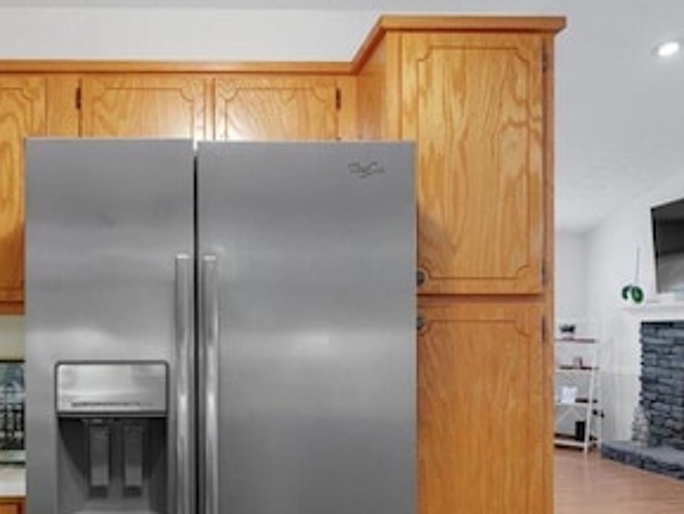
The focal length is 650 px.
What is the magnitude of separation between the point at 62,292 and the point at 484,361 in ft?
3.95

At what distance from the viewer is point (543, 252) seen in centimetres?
208

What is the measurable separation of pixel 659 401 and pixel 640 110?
3.16m

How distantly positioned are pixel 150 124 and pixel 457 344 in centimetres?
125

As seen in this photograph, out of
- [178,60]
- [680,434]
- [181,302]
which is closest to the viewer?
[181,302]

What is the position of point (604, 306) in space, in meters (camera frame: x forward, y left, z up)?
(8.62, -2.99, -0.65)

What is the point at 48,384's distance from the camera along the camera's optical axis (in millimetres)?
1499

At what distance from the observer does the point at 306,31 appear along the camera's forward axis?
2.65m

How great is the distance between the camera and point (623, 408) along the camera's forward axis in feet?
26.8

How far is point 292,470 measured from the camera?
63.8 inches

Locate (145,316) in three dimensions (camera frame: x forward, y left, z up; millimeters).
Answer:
(1578, 495, -147)

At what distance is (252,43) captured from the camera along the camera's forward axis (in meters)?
2.60

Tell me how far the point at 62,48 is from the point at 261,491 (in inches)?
72.3

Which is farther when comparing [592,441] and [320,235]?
[592,441]

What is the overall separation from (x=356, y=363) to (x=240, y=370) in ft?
0.98

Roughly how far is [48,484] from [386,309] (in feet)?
3.18

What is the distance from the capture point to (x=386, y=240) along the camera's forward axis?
177cm

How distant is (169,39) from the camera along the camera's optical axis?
2526 mm

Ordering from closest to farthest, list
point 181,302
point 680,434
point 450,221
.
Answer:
1. point 181,302
2. point 450,221
3. point 680,434

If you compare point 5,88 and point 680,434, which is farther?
point 680,434

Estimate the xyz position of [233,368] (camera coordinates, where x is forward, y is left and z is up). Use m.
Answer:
(1.62, 0.28, -0.28)

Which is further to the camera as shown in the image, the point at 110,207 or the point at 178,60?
the point at 178,60

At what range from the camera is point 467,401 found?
197cm
